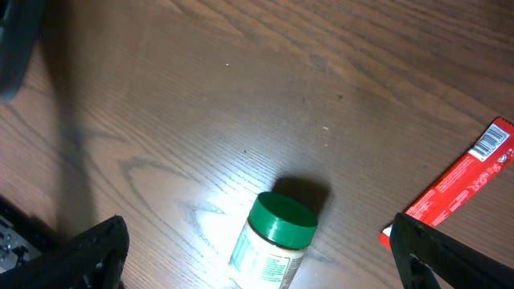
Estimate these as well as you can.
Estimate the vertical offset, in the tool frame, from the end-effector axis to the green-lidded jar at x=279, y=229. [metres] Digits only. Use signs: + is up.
-0.094
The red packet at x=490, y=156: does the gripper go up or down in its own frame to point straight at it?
down
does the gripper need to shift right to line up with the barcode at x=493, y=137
Yes
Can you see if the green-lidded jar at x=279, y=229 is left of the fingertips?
No
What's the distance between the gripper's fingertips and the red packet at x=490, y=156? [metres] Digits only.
0.251
